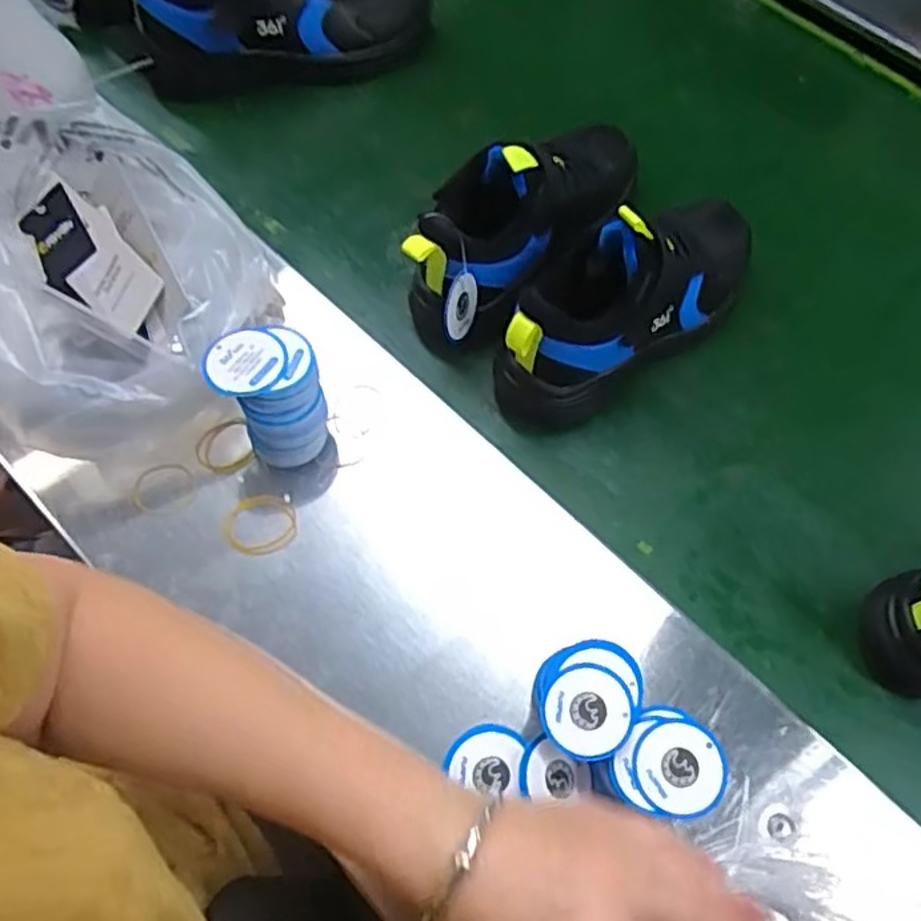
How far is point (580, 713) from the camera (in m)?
0.404
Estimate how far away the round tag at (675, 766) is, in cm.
40.1
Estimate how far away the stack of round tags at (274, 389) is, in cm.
48.6
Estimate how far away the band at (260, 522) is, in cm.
48.2
